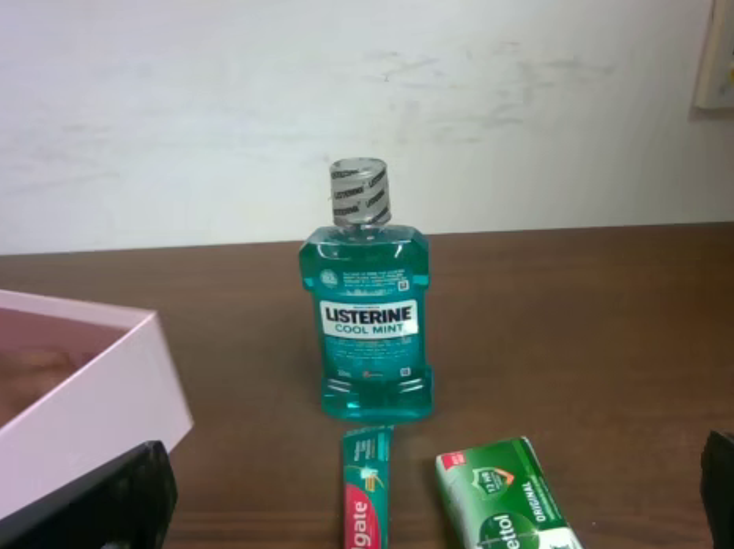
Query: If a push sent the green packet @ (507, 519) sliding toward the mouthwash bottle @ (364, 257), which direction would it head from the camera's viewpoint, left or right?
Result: Left
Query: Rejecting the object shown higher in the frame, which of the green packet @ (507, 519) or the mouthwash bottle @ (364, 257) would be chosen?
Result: The green packet
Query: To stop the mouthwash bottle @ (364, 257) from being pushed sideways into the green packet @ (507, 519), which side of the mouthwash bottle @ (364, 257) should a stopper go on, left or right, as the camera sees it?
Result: Right
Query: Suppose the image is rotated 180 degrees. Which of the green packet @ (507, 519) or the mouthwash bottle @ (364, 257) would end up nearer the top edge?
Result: The green packet
